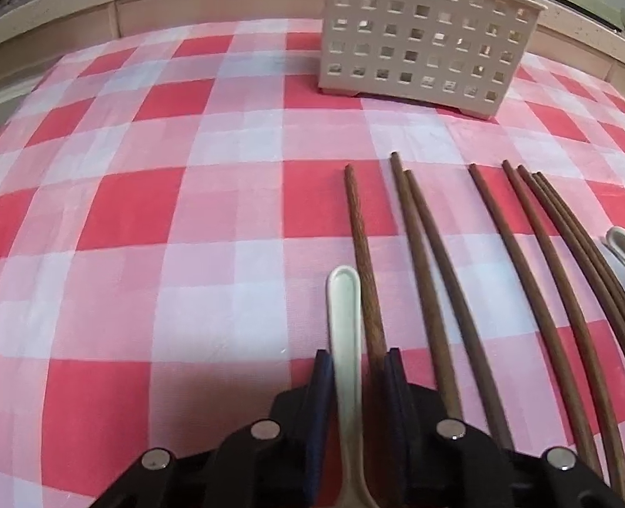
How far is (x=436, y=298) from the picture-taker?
5.95 inches

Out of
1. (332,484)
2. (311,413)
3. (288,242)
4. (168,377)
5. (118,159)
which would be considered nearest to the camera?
(311,413)

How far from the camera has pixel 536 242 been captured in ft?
0.577

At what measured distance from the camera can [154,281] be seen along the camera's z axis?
0.504ft

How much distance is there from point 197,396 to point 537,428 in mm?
138

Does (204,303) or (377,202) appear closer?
(204,303)

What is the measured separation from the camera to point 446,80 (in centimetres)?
22.9

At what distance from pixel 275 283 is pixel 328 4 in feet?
0.586

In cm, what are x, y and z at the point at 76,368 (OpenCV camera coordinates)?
(-10.4, 4.7, 12.7)

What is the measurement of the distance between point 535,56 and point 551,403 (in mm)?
486

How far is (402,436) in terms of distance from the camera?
7.5cm

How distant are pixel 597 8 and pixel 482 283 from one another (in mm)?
1196

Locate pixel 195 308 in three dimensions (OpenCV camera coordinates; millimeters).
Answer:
(-50, 22, 147)

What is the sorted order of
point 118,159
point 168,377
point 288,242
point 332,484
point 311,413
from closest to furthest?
1. point 311,413
2. point 332,484
3. point 168,377
4. point 288,242
5. point 118,159

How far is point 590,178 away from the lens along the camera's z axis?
0.725ft

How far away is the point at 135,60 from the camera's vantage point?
0.302 metres

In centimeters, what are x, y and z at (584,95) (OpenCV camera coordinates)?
(33.9, -21.4, 33.6)

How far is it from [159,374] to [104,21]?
45.2cm

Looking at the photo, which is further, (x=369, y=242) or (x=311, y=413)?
(x=369, y=242)

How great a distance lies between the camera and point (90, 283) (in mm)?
152

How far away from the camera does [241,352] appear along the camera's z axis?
0.137 metres

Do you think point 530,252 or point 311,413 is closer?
point 311,413

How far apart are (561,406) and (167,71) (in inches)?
14.60
